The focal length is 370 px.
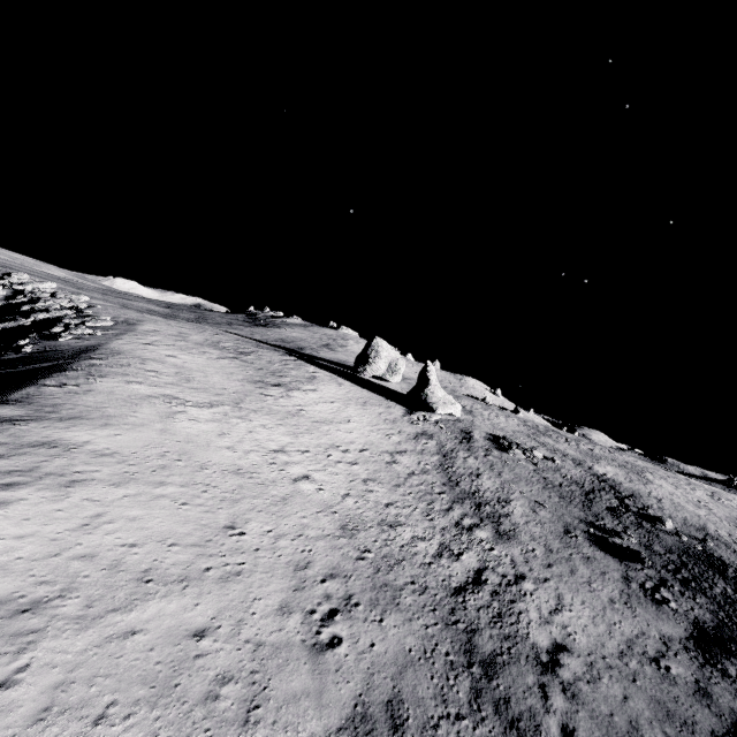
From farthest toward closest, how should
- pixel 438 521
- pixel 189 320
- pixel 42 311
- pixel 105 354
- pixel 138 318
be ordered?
pixel 189 320 > pixel 138 318 > pixel 42 311 > pixel 105 354 > pixel 438 521

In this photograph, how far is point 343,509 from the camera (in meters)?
21.6

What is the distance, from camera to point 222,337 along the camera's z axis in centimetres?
4941

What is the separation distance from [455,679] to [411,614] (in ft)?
9.44

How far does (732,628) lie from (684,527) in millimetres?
12945

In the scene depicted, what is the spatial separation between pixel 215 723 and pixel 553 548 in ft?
75.0

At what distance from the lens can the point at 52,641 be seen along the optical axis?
8.72m

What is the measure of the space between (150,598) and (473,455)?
31.0 metres

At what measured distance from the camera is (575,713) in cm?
1277

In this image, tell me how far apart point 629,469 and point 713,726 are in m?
37.8

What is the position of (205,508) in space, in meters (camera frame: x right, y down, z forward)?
(-7.28, 6.25, 16.47)

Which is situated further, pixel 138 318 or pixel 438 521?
pixel 138 318

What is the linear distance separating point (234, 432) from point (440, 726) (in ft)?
62.1

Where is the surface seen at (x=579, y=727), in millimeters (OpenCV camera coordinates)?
(7025, 11925, 12250)

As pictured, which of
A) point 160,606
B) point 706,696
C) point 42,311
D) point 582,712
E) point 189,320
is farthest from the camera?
point 189,320

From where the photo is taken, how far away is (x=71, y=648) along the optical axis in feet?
28.7

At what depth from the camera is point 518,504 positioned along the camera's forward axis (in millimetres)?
29484

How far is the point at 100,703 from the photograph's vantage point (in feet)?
26.1

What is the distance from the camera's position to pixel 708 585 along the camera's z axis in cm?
2377

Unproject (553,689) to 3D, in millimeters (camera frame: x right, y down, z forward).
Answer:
(6814, 11824, 13586)

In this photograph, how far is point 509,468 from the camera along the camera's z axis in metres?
35.9

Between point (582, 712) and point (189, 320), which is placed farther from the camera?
point (189, 320)

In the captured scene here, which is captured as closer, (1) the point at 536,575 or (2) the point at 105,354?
(1) the point at 536,575
